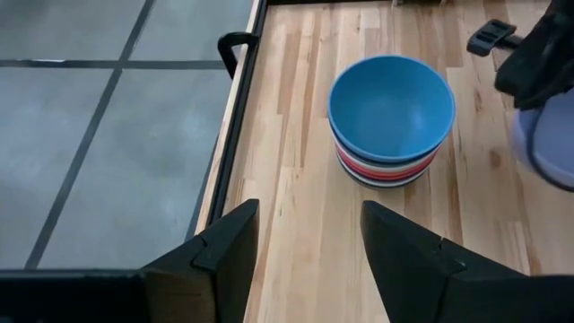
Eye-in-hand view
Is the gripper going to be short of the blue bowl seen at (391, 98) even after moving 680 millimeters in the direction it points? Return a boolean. false
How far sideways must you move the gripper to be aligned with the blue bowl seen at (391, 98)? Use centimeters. 13.6 centimeters right
